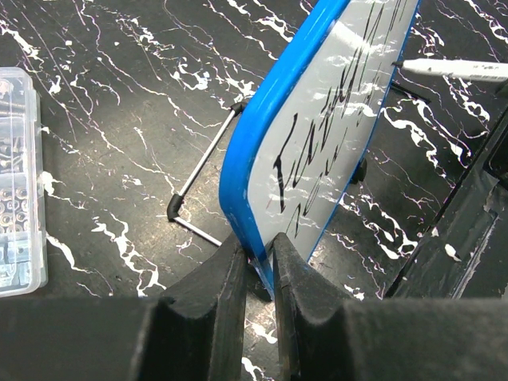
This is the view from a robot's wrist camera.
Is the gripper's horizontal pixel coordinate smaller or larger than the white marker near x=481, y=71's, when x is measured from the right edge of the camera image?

larger

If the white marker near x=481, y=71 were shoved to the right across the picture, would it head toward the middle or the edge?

the edge

